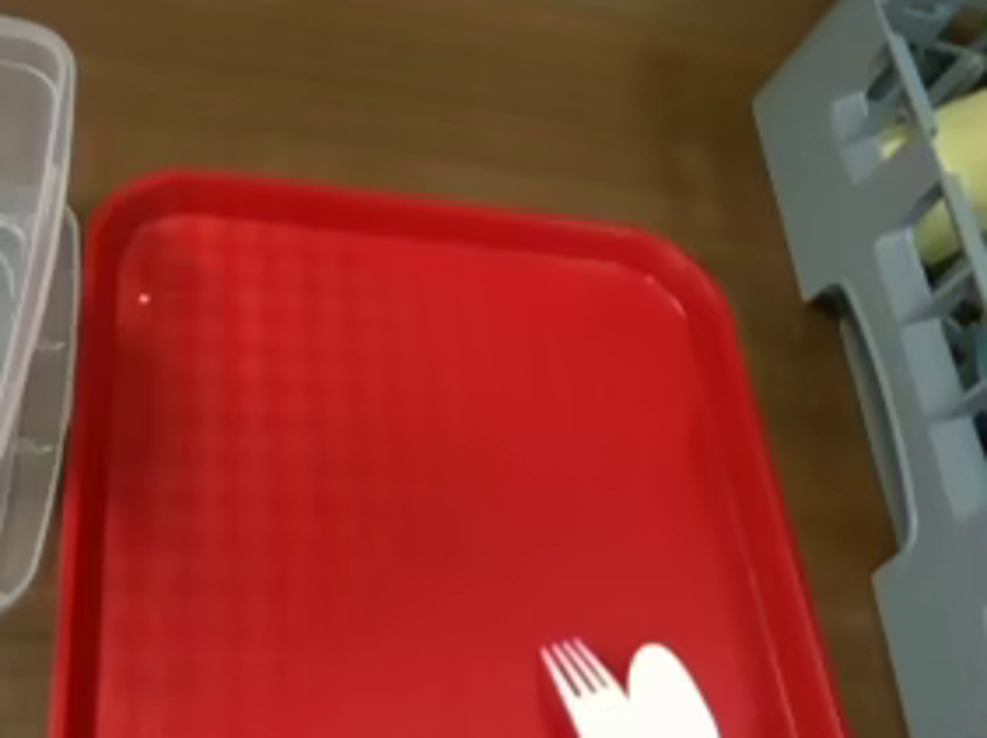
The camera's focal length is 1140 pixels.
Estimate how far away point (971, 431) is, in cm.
47.3
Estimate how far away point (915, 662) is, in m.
0.470
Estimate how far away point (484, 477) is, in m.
0.471
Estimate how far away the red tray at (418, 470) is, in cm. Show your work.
Physical size ≈ 29.7 cm
Edge pixels: (61, 599), (806, 599)
Size in the image = 806 - 61 = 745 px
Depth = focal length × physical size / size in the image = 1140 × 29.7 / 745 = 45.4 cm
